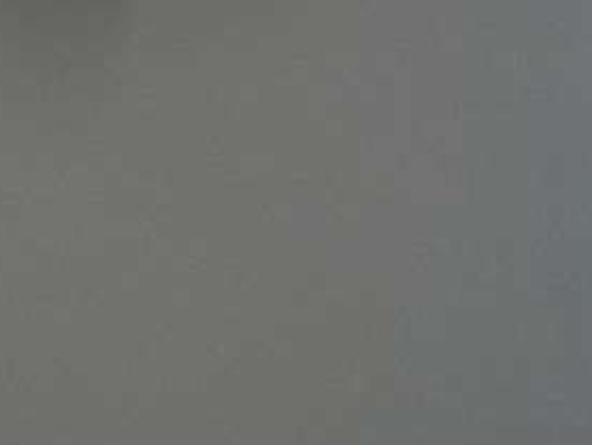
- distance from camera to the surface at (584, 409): 432 mm.
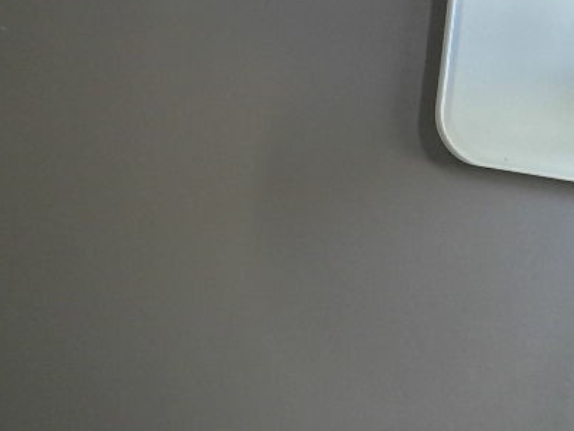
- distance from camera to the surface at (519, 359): 461 mm.
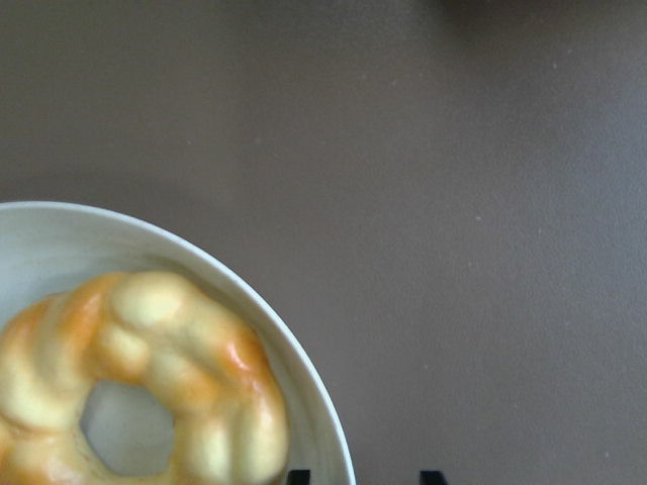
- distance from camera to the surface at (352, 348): 167 mm.
